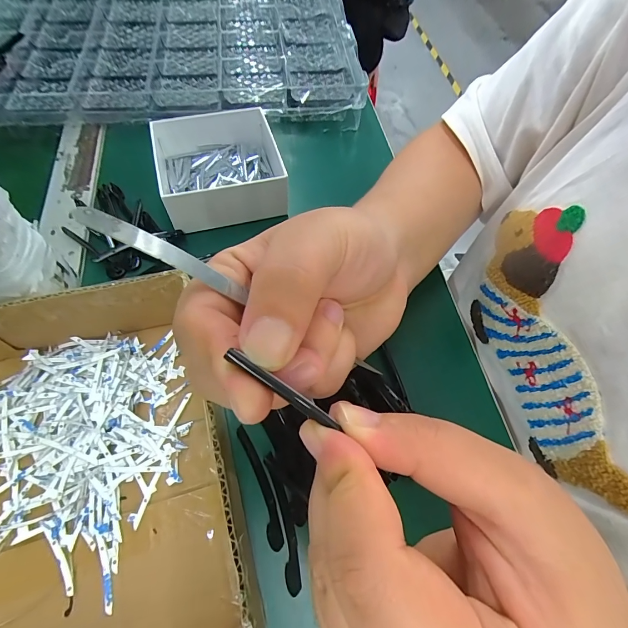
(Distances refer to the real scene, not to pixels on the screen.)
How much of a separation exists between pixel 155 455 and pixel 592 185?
0.941 feet

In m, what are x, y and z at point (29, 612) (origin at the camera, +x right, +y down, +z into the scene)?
(-0.145, 0.152, 0.177)

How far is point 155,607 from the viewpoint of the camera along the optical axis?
0.599 ft

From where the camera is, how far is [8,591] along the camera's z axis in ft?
0.589

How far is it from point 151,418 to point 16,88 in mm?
382

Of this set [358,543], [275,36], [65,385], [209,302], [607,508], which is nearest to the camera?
[358,543]

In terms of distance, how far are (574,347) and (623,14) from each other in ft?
0.532

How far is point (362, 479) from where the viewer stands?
0.087m

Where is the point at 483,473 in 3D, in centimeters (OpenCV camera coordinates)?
(4.6, 4.4, 9.4)

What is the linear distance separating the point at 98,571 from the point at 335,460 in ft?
0.603

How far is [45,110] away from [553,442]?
0.508 meters

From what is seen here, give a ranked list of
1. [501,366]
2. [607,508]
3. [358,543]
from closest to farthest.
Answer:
1. [358,543]
2. [607,508]
3. [501,366]

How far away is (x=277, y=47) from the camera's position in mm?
413

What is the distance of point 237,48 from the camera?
0.409 metres

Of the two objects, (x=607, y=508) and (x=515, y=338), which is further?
(x=515, y=338)

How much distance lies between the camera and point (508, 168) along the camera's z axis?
0.245m

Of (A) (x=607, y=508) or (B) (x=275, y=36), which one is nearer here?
(A) (x=607, y=508)

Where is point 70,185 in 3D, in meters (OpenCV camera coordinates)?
(-0.228, -0.120, 0.325)

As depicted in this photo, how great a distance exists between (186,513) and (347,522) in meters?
0.164

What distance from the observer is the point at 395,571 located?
0.072 meters

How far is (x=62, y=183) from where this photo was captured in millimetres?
328

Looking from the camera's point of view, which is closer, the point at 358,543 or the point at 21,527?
the point at 358,543

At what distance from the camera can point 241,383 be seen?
91mm
